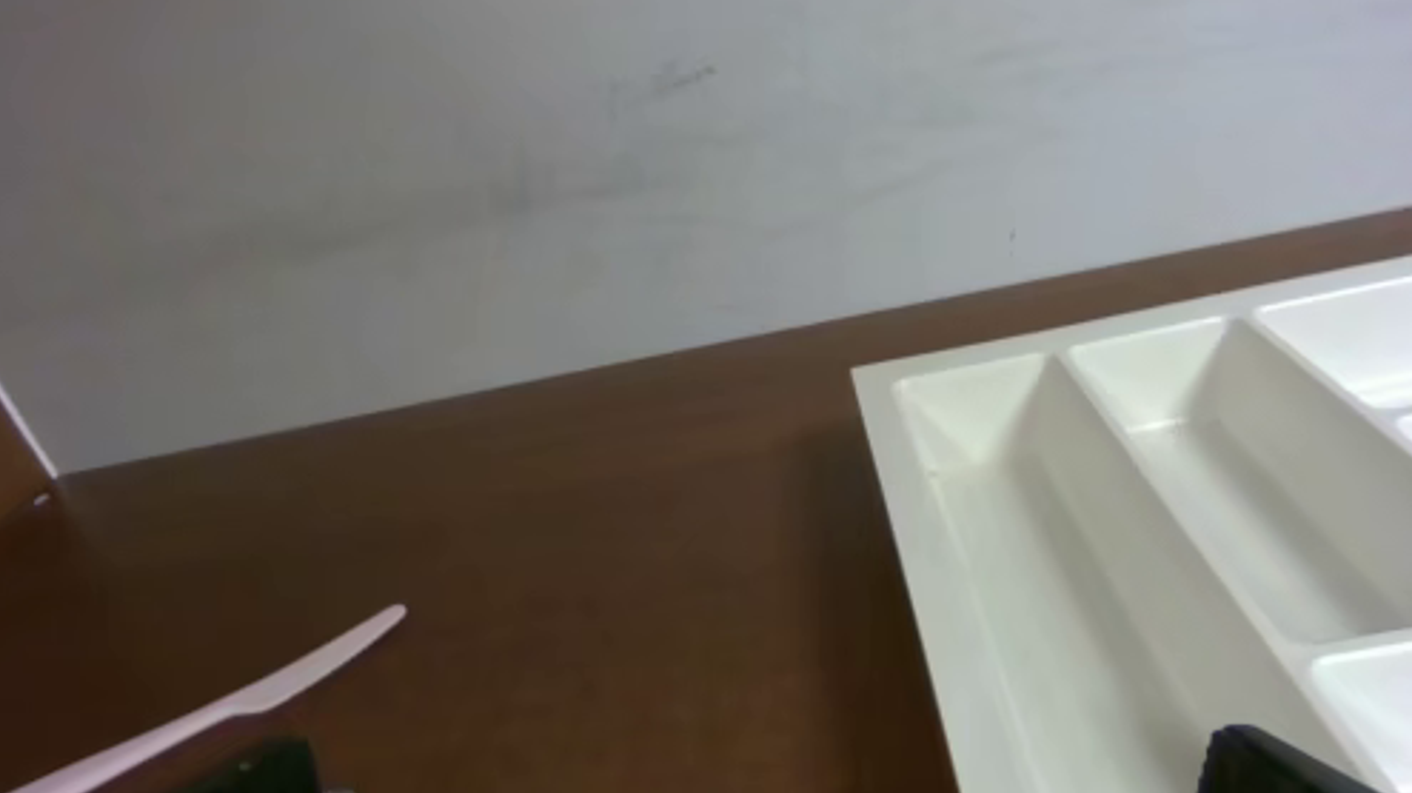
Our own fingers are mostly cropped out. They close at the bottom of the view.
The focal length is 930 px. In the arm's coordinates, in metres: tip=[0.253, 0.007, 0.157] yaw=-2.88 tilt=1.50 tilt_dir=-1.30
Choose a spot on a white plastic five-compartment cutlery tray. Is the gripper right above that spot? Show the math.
White plastic five-compartment cutlery tray: pixel (1282, 506)
Going straight down, the gripper lands: below the image
Offset right in the image ~ 0.174 m
Offset up in the image ~ 0.240 m
Image right, in the arm's axes = (cos(yaw), sin(yaw)) = (cos(-2.88), sin(-2.88)) = (-0.966, -0.259)
Image up, in the arm's axes = (-sin(yaw), cos(yaw)) = (0.259, -0.966)
Move = offset right * image right + offset up * image up = 0.174 * (-0.966, -0.259) + 0.240 * (0.259, -0.966) = (-0.106, -0.277) m
New position = tip + move = (0.253, 0.007) + (-0.106, -0.277) = (0.147, -0.270) m
Distance to move = sqrt((-0.106)**2 + (-0.277)**2) = 0.297 m
Lined up (within 0.02 m)? 0.297 >= 0.02, so no
